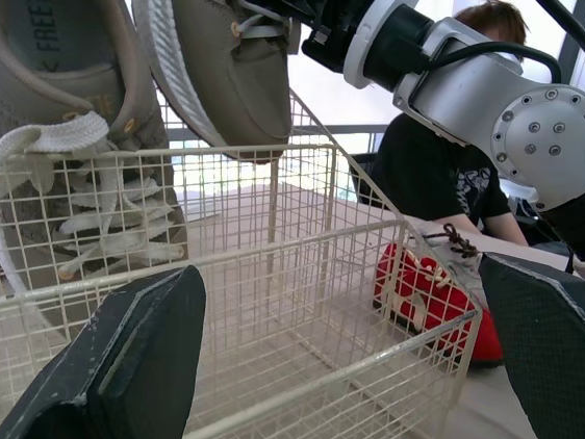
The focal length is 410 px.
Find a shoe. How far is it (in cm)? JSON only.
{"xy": [217, 52], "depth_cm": 24.0}
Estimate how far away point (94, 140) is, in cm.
18.6
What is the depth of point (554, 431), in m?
0.071
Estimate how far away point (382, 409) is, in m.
0.288
